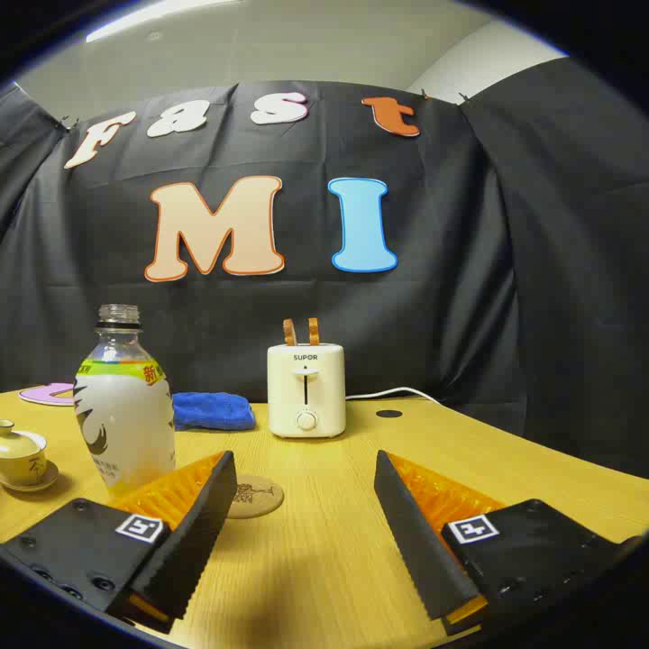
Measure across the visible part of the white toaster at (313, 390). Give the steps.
Physical size ~ 13.1 cm
Edges: (268, 390), (344, 390)
Size in pixels = 344 - 268 = 76 px
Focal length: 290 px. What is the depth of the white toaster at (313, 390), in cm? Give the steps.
Depth = focal length * physical size / size in pixels = 290 * 13.1 / 76 = 50.0 cm
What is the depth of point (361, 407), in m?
0.676
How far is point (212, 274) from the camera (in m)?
0.725
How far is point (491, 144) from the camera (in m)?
0.677
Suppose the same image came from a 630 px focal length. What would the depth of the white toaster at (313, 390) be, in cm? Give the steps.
Depth = focal length * physical size / size in pixels = 630 * 13.1 / 76 = 108.6 cm
